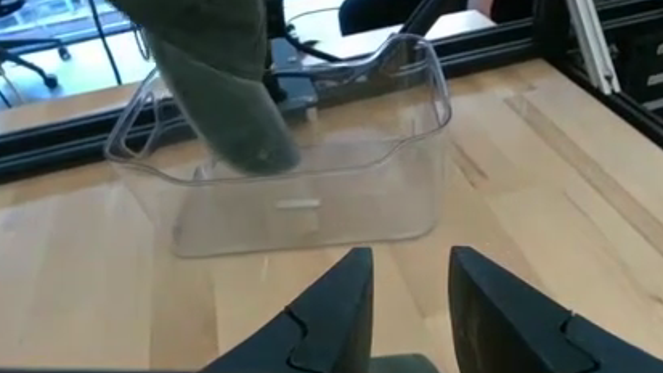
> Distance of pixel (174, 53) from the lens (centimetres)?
33.7 cm
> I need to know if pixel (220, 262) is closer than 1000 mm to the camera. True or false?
True
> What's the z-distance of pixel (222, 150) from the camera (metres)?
0.379 m
